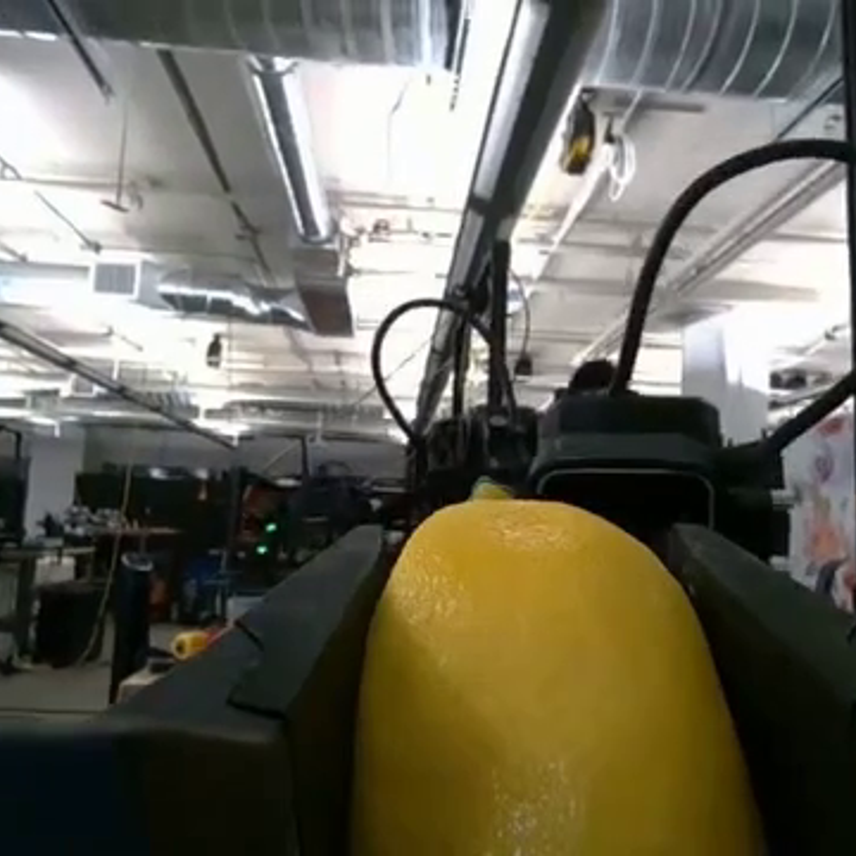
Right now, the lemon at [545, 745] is 0.04 meters from the gripper tips.
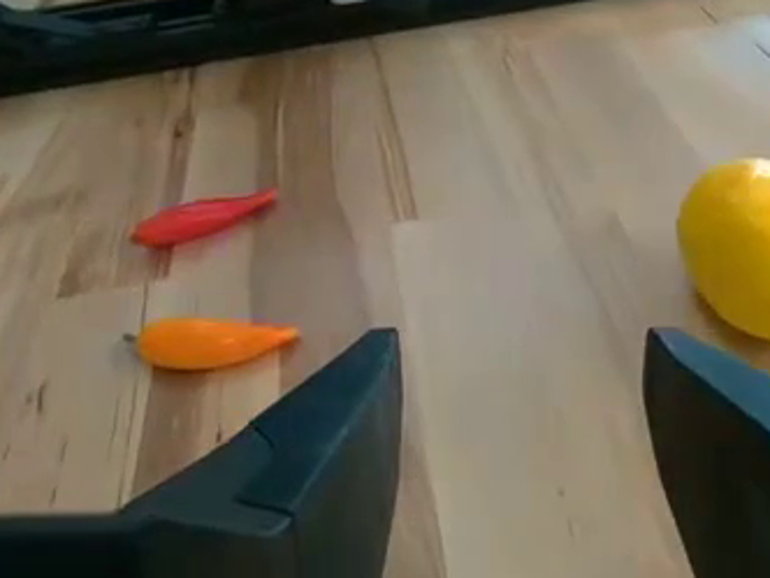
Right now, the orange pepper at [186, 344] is 0.18 meters from the gripper tips.
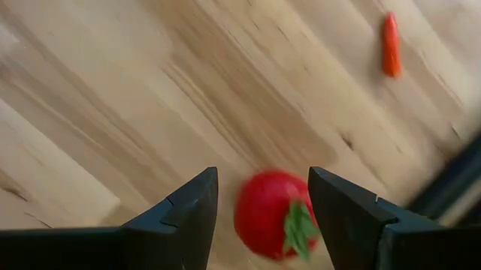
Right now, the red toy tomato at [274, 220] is 0.07 meters from the gripper tips.
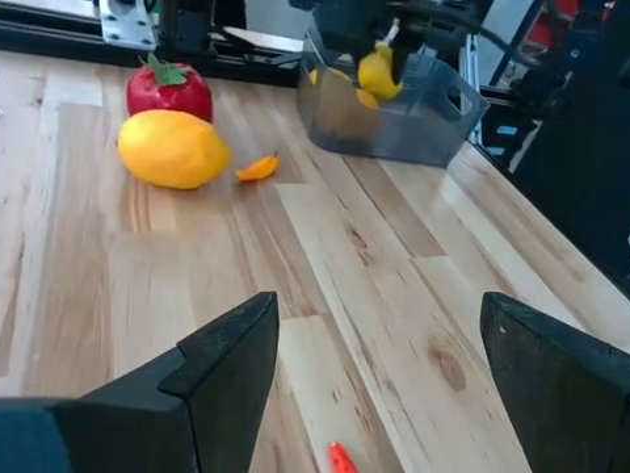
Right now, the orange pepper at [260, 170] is 0.29 meters from the gripper tips.
